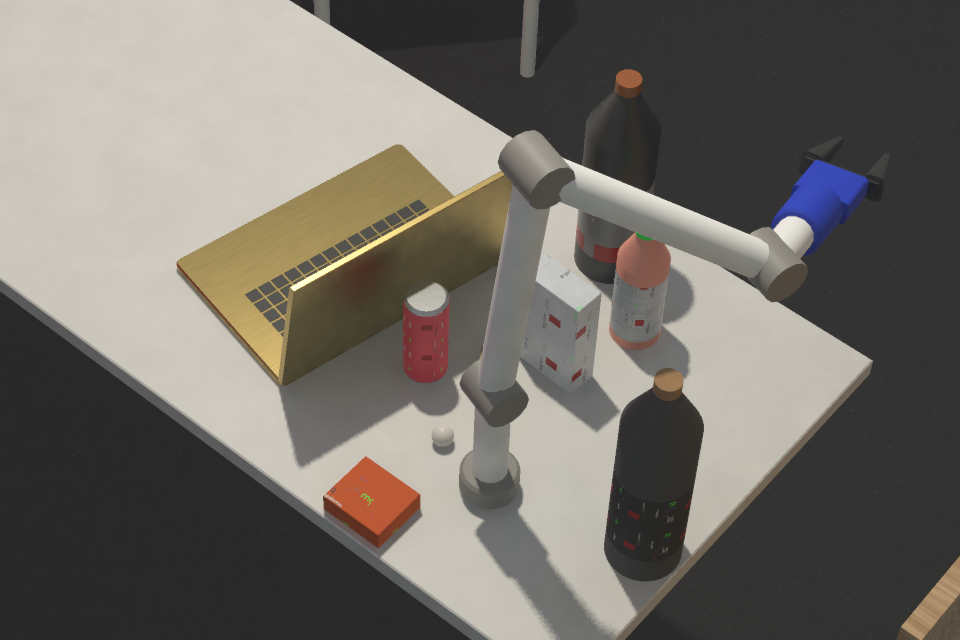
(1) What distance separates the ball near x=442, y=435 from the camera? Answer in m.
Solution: 2.52 m
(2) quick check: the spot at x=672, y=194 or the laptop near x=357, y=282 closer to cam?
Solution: the laptop near x=357, y=282
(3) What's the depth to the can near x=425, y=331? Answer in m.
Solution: 2.52 m
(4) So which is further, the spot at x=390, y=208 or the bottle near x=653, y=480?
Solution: the spot at x=390, y=208
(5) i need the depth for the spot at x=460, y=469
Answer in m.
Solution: 2.49 m
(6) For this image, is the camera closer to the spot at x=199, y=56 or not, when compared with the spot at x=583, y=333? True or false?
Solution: false
